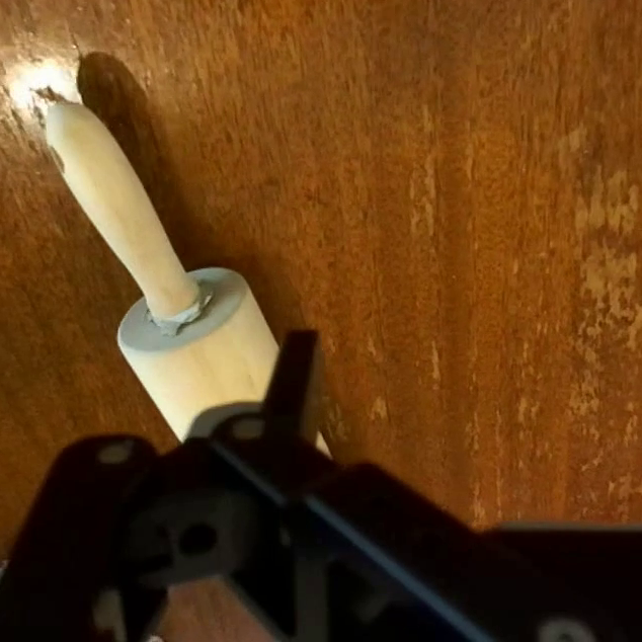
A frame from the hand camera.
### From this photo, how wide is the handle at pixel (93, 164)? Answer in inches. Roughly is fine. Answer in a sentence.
The physical width of the handle at pixel (93, 164) comes out to 1 inch.

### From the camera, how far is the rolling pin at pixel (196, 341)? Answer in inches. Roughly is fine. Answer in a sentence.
Relative to the camera, the rolling pin at pixel (196, 341) sits at a depth of 12 inches.

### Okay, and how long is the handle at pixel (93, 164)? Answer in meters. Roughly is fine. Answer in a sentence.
Taking its longest dimension, the handle at pixel (93, 164) measures about 0.09 meters.

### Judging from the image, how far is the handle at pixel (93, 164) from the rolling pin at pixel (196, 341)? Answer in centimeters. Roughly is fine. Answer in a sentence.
Measured point to point, the handle at pixel (93, 164) and the rolling pin at pixel (196, 341) are 8 centimeters apart.

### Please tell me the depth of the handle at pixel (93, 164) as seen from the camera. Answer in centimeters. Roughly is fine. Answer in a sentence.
In this image, the depth of the handle at pixel (93, 164) is roughly 27 centimeters.

